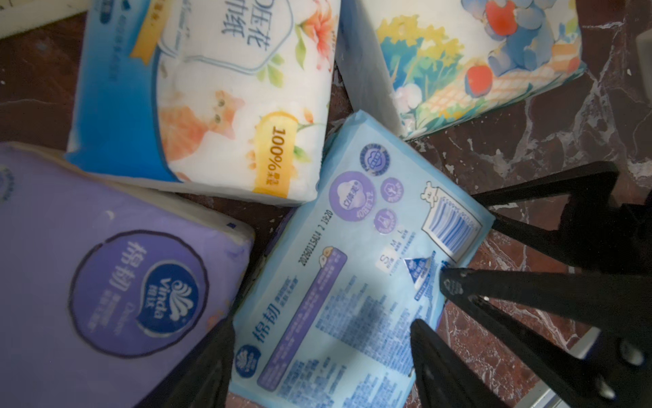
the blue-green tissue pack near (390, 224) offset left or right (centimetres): 3 to the right
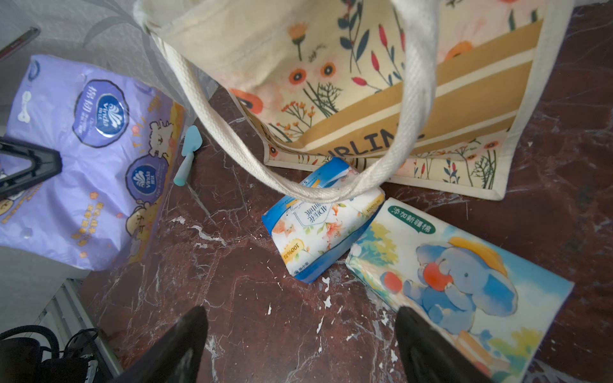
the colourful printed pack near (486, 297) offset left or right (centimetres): 14 to the right
